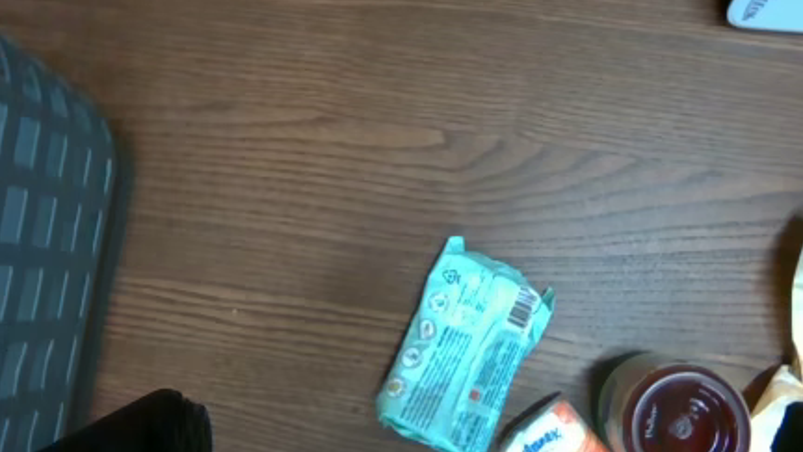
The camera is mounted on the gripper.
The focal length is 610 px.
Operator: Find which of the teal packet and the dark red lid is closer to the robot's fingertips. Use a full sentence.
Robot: Weighing the teal packet against the dark red lid, the one closer to the hand is the dark red lid.
